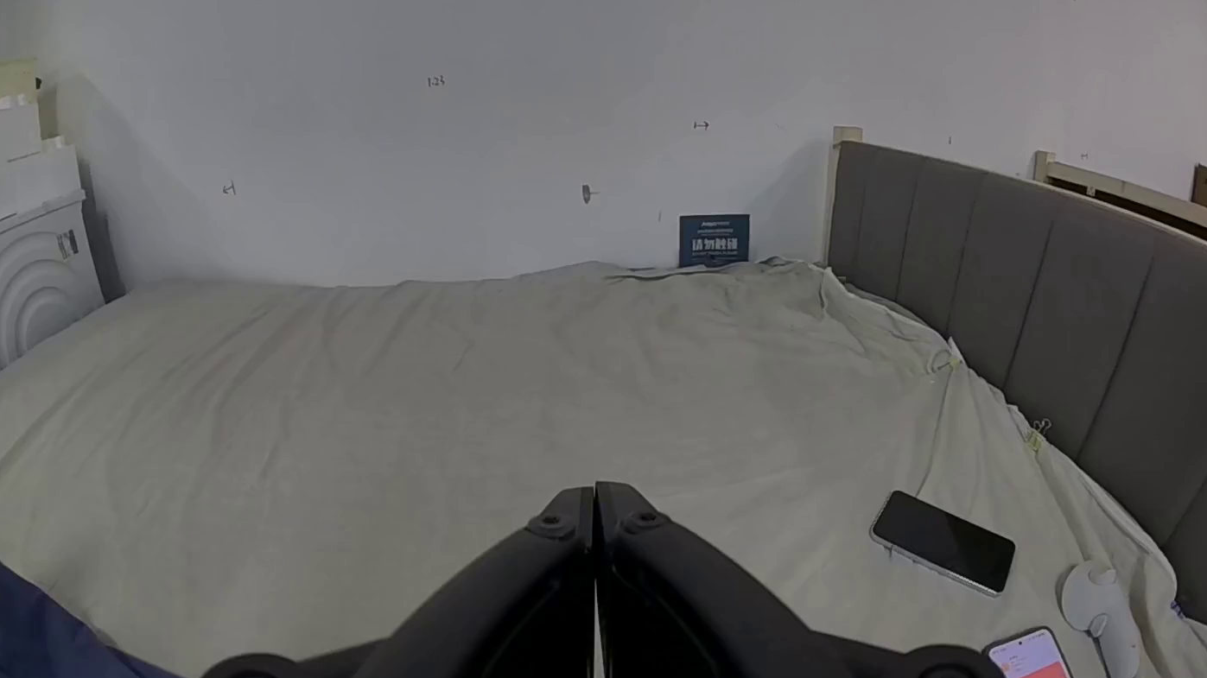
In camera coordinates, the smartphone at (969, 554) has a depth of 12.9 in.
